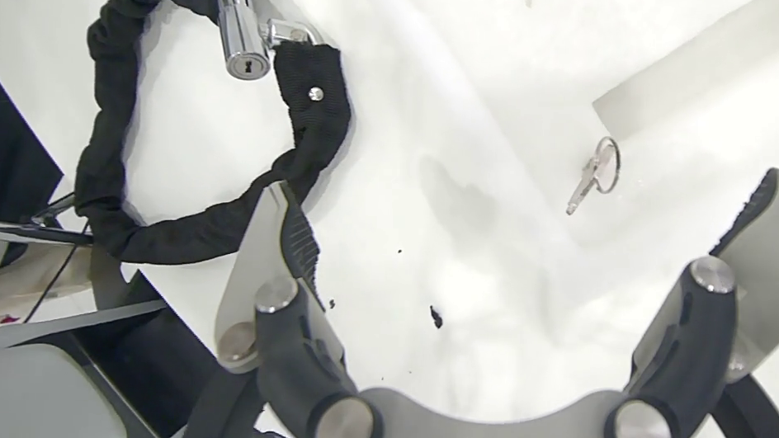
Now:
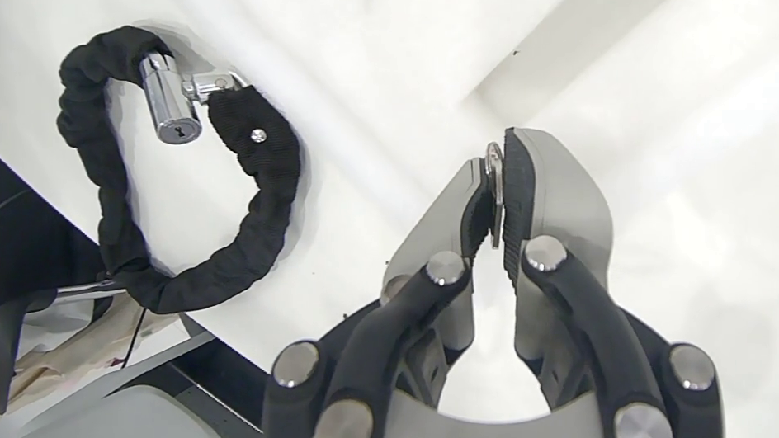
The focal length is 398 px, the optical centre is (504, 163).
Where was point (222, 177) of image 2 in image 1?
[248, 129]
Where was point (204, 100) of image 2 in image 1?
[274, 45]
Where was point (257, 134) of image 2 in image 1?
[313, 92]
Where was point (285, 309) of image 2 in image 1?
hidden
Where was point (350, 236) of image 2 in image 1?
[369, 216]
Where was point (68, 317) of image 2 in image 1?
out of view
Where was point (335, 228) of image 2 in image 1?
[355, 205]
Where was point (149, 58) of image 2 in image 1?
out of view
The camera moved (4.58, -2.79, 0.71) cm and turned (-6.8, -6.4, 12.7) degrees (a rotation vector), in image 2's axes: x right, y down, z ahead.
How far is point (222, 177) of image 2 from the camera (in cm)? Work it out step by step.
Same point in image 1: (248, 129)
Lens distortion: small
Corrected for the turn = (248, 129) rotated by (6.8, 6.4, -12.7) degrees = (299, 135)
Parallax in x = 299 - 222 = 77 px
Pixels from centre = 299 - 504 = -205 px
Depth = (focal length × move right - pixels from centre × move ahead) / parallax = (398 × 4.58 - (-205) × 0.71) / 77 = (1822.84 - (-145.55)) / 77 = 1968.39 / 77 = 25.6 cm
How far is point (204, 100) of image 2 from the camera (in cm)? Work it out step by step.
Same point in image 1: (274, 45)
Lens distortion: small
Corrected for the turn = (274, 45) rotated by (6.8, 6.4, -12.7) degrees = (299, 49)
Parallax in x = 299 - 204 = 95 px
Pixels from centre = 299 - 504 = -205 px
Depth = (focal length × move right - pixels from centre × move ahead) / parallax = (398 × 4.58 - (-205) × 0.71) / 95 = (1822.84 - (-145.55)) / 95 = 1968.39 / 95 = 20.7 cm
